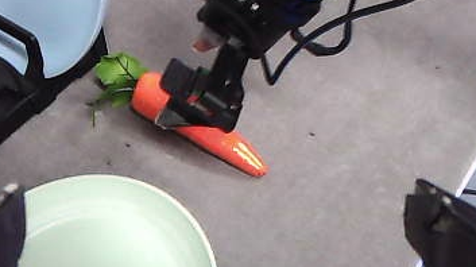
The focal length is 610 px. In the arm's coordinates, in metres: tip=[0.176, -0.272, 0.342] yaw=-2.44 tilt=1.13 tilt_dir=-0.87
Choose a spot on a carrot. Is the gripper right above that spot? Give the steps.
Carrot: pixel (202, 136)
Where the gripper would land: below the picture
Gap right in the picture ≈ -0.016 m
Gap up in the picture ≈ 0.261 m
Picture right, in the arm's axes = (cos(yaw), sin(yaw)) = (cos(-2.44), sin(-2.44)) = (-0.764, -0.645)
Picture up, in the arm's axes = (-sin(yaw), cos(yaw)) = (0.645, -0.764)
Move = gap right · picture right + gap up · picture up = -0.016 · (-0.764, -0.645) + 0.261 · (0.645, -0.764) = (0.181, -0.189) m
New position = tip + move = (0.176, -0.272) + (0.181, -0.189) = (0.357, -0.461) m
Length of the move = √(0.181² + (-0.189)²) = 0.262 m
Lined up (within 0.02 m)? 0.262 ≥ 0.02, so no
